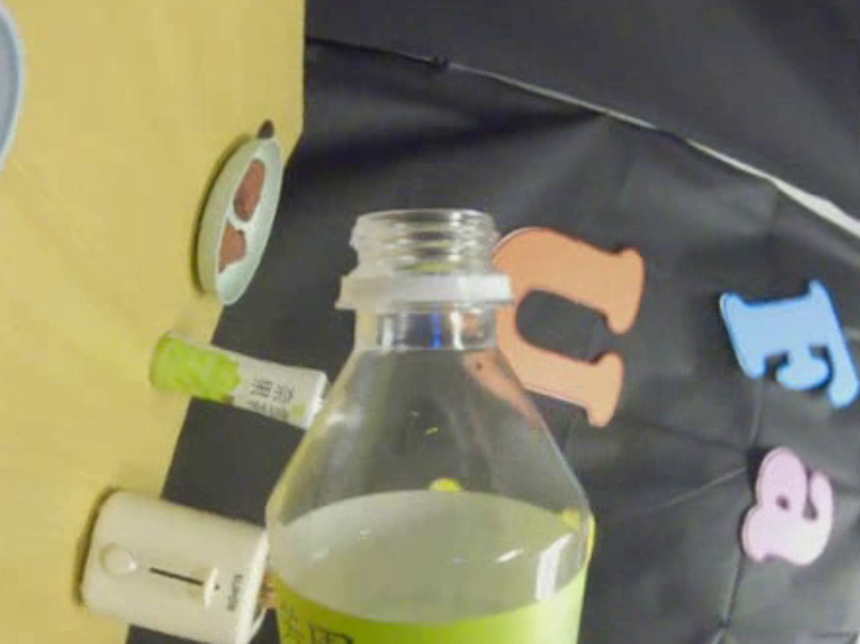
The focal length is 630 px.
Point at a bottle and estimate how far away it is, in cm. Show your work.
Location: (427, 510)
Endpoints: (273, 577), (590, 553)
Span in the image = √((590 − 273)² + (577 − 553)²) = 318 px
True span ≈ 5.6 cm
Depth = focal length × true span / span in the image = 630 × 5.6 / 318 = 11.1 cm
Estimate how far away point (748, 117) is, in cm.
95.3
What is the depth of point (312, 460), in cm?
11.1
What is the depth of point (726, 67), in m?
0.852
